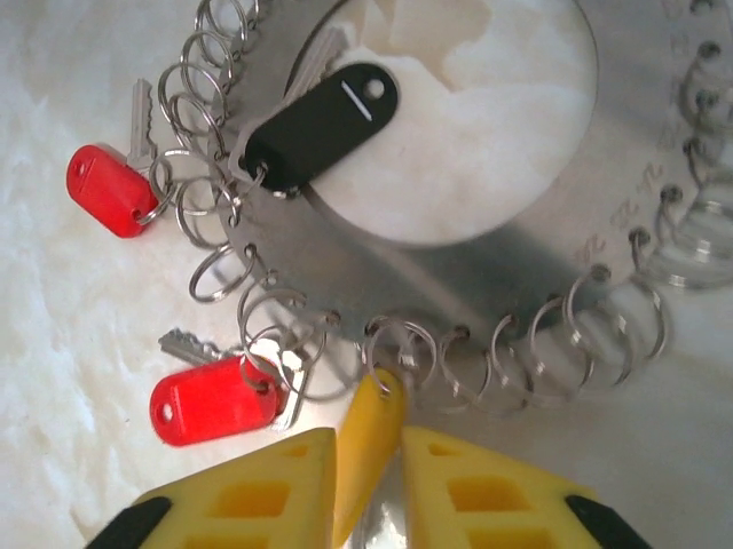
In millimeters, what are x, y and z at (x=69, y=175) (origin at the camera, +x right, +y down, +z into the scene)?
(-111, -39, 166)

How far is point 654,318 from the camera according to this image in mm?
100

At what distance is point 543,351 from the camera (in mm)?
107

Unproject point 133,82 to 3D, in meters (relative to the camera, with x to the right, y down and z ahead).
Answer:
(-0.087, -0.073, 0.166)

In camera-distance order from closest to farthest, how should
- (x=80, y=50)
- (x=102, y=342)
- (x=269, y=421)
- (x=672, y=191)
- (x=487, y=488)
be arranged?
1. (x=487, y=488)
2. (x=672, y=191)
3. (x=269, y=421)
4. (x=102, y=342)
5. (x=80, y=50)

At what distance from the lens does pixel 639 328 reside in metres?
0.101

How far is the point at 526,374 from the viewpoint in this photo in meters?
0.108

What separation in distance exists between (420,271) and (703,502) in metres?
0.079

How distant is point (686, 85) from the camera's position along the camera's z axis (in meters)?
0.104

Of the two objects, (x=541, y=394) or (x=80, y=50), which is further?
(x=80, y=50)

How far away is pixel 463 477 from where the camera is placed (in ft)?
0.230

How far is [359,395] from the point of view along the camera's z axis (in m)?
0.115

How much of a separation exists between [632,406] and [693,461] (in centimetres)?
1.5

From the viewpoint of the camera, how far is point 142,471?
0.142 m

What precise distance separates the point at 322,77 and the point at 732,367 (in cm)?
13.0

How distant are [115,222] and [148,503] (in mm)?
118

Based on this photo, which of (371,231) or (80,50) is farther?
(80,50)

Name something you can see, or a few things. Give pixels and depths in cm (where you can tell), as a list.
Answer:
- keyring [568,317]
- black key [322,120]: 13.0 cm
- yellow key [369,439]: 10.9 cm
